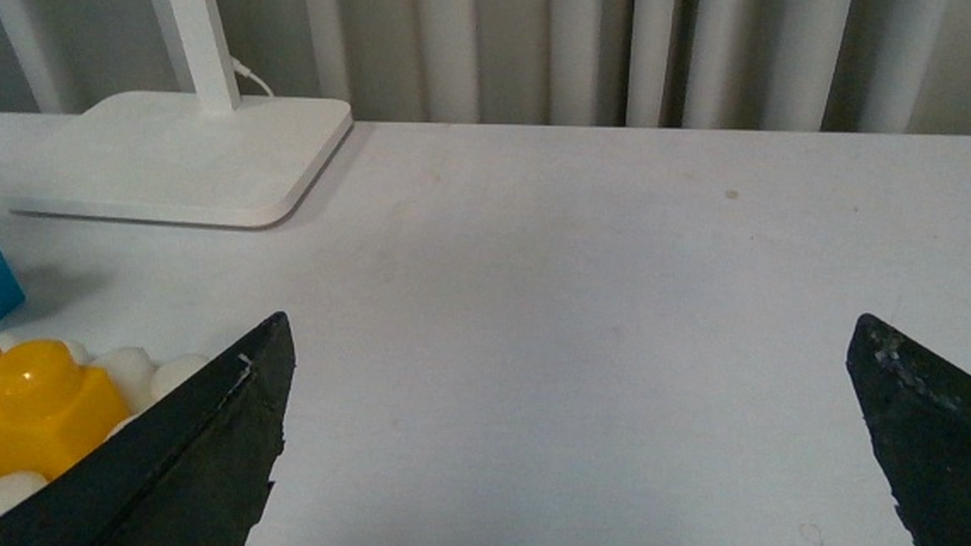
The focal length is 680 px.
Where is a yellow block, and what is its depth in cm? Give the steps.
Pixel: (34, 409)
Opposite edges: (43, 341), (43, 473)
Size in the image = 473 − 341 = 132 px
Physical size ≈ 4.7 cm
Distance = focal length × physical size / size in the image = 680 × 4.7 / 132 = 24.2 cm
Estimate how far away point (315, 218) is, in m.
0.437
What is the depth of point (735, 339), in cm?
34.0
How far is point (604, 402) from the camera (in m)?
0.308
